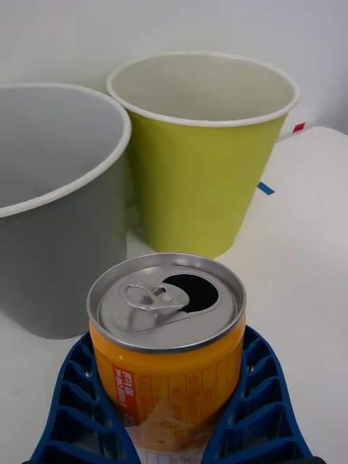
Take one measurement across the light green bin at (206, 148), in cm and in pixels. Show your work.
True size ≈ 25.5 cm
Edges: (141, 225), (219, 54)
Size in pixels = sqrt((219 - 141)^2 + (225 - 54)^2) = 188 px
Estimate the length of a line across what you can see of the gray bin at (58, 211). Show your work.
True size ≈ 28.4 cm
Edges: (65, 85), (65, 338)
Size in pixels = 338 - 85 = 253 px
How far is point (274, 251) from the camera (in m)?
0.44
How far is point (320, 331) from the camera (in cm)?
35.2
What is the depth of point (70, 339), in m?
0.34
